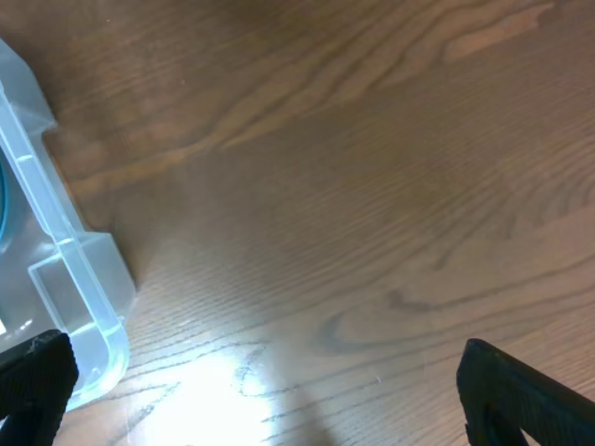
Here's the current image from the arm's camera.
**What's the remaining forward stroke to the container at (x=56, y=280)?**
21.9 centimeters

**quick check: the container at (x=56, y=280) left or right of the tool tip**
left

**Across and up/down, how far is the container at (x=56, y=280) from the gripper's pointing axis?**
17.7 centimeters left, then 11.8 centimeters down

